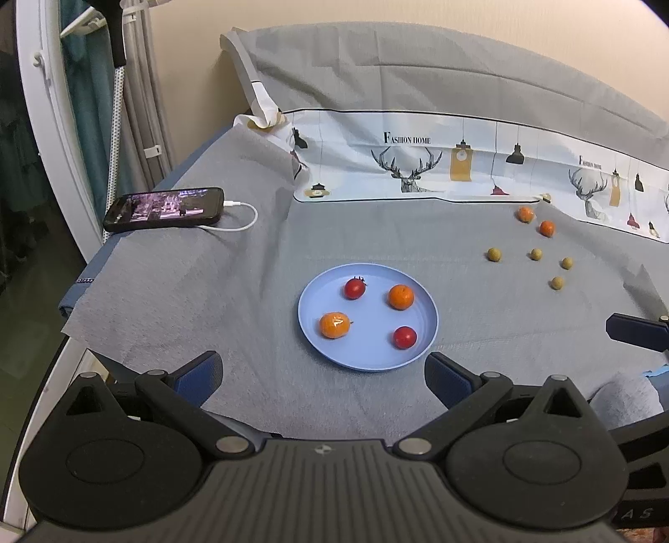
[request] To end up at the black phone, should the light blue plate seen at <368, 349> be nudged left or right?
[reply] Left.
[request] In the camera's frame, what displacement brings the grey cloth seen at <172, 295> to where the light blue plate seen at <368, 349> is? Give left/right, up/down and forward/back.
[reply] Right 21.1 cm, down 7.9 cm, forward 12.2 cm.
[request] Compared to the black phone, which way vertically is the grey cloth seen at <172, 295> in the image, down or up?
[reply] Down.
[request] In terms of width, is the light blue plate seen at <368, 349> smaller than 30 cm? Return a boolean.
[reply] True
